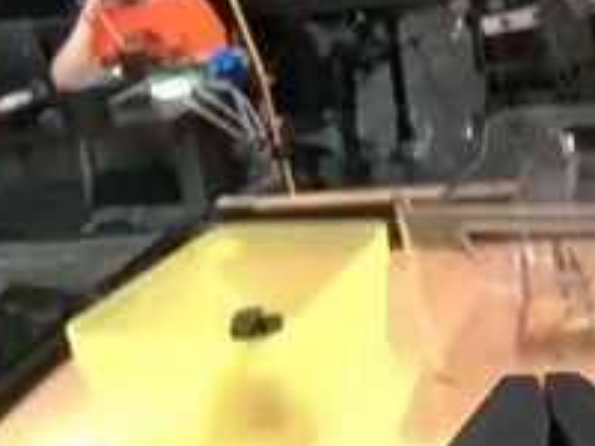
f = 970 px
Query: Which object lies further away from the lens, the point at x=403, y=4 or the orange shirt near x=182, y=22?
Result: point at x=403, y=4
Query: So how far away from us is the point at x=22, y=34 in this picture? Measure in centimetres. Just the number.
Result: 239.2
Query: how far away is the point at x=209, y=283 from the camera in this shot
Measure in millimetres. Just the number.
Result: 652
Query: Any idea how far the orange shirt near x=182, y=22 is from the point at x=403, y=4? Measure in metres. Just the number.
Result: 0.928
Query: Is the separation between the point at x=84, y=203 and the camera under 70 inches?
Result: no
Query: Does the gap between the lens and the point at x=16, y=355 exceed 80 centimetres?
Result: no
